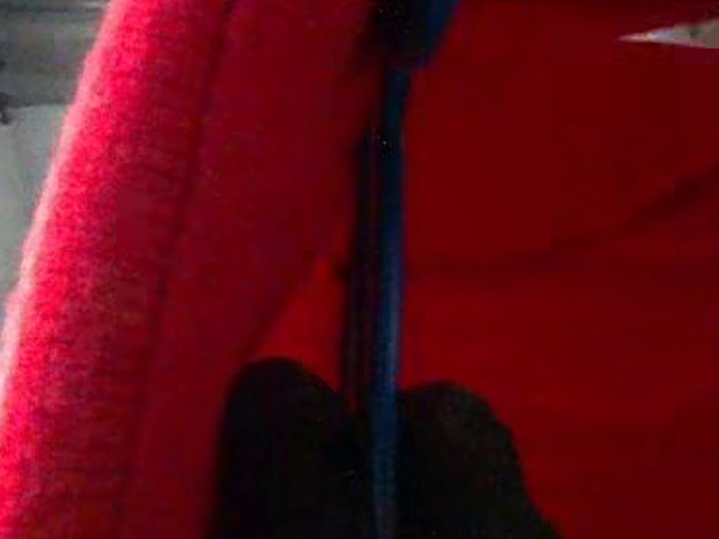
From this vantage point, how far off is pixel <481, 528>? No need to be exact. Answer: Close to 0.07 meters.
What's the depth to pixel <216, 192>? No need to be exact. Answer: I'd say 0.06 meters.
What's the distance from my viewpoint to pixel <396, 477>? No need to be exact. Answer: About 0.07 meters.
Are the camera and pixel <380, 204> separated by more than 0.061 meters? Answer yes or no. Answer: Yes.
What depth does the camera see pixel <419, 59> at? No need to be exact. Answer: It's 0.08 meters away.
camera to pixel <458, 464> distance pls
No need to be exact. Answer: Close to 0.07 meters.
